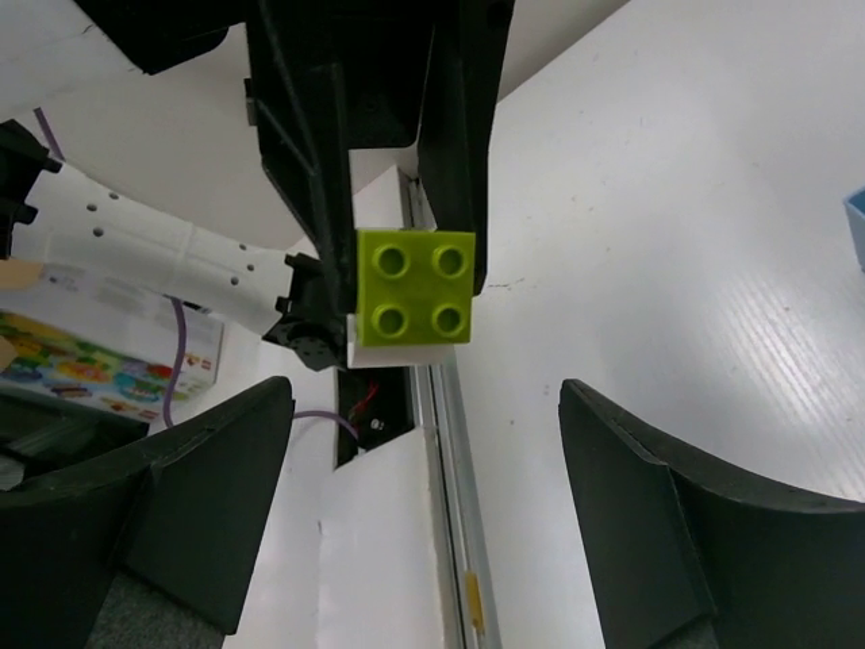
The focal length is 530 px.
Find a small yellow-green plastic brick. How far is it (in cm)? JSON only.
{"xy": [415, 276], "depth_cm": 14.3}
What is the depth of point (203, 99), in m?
0.625
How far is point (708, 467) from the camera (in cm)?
8.5
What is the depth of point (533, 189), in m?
0.549
